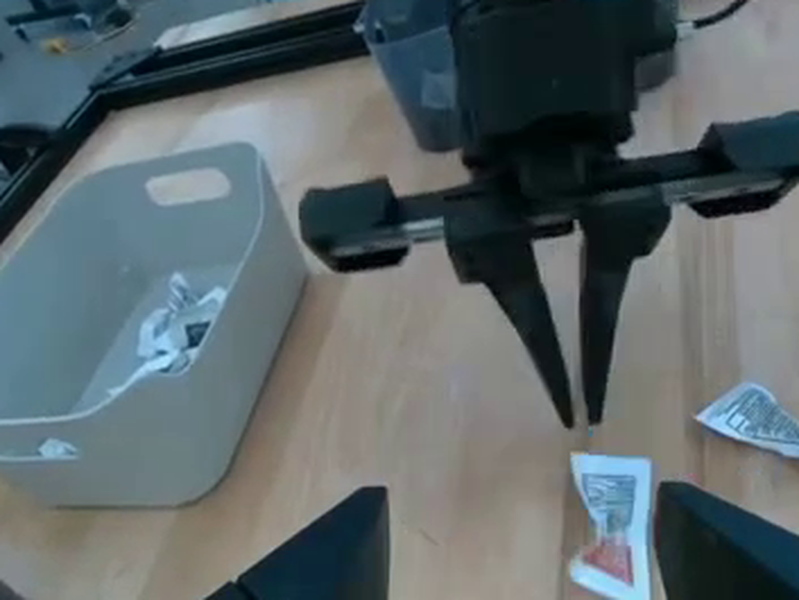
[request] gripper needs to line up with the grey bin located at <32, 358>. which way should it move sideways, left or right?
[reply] left
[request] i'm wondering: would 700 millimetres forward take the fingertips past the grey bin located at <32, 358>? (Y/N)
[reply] Y
